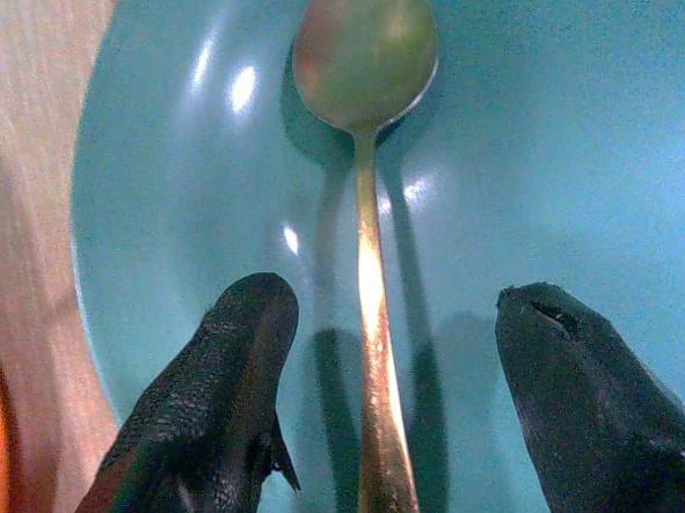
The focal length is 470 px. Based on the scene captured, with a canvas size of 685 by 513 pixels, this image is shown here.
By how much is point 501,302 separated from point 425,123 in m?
0.058

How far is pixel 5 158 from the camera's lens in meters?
0.187

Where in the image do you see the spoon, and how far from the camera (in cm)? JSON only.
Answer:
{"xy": [367, 213], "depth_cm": 11.7}

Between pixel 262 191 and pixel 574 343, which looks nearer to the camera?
pixel 574 343

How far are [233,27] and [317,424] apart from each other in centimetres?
11.4

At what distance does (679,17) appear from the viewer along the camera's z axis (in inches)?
4.41

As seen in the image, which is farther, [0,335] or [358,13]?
[0,335]

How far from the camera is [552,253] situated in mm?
116

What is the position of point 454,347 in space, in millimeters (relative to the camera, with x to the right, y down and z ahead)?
(28, 23, 116)

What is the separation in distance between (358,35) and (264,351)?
8.6cm

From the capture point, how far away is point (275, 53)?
0.142m

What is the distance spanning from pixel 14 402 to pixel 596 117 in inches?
8.13

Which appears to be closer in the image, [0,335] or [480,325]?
[480,325]

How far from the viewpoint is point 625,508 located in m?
0.061

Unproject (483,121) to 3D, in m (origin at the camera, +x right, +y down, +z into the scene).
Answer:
(0.038, -0.037, 0.126)

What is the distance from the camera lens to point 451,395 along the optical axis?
113 millimetres

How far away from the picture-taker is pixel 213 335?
0.075 metres

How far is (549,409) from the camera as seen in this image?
7.9 centimetres
